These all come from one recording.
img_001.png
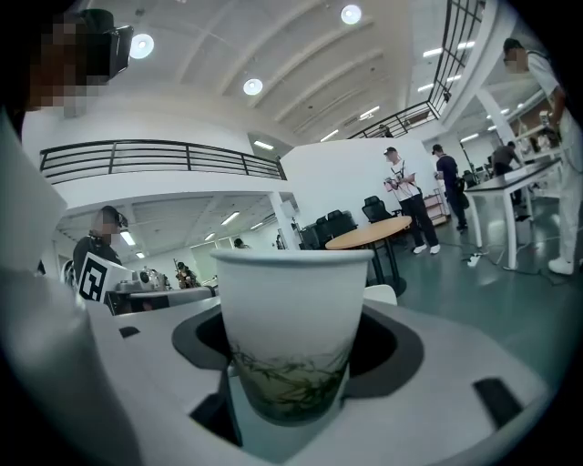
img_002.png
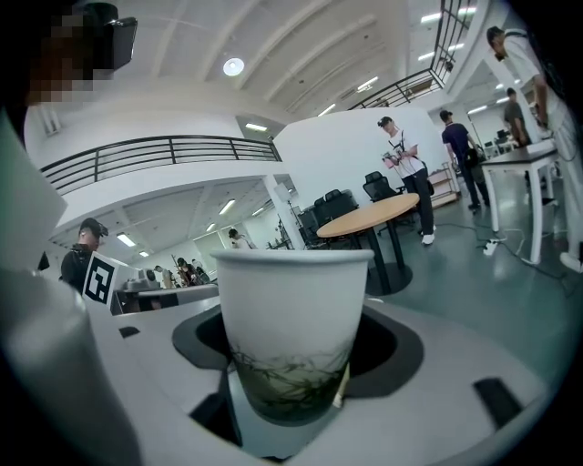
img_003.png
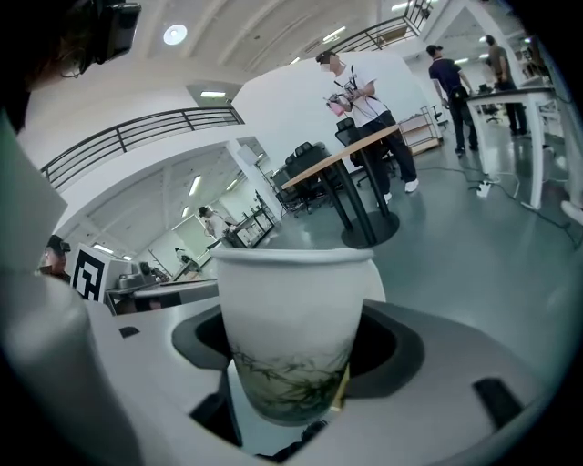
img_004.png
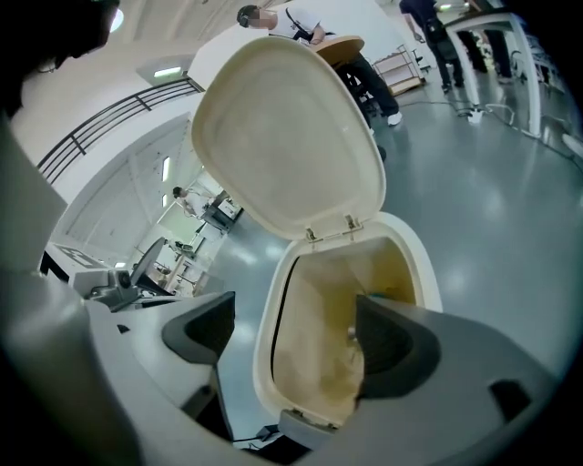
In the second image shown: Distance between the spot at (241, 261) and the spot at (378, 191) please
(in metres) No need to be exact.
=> 2.7m
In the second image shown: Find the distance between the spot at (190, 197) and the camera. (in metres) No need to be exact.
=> 2.9m
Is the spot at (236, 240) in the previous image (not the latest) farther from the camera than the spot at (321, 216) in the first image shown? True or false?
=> false
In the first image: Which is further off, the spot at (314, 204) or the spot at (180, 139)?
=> the spot at (314, 204)
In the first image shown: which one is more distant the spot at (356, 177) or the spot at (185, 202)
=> the spot at (356, 177)
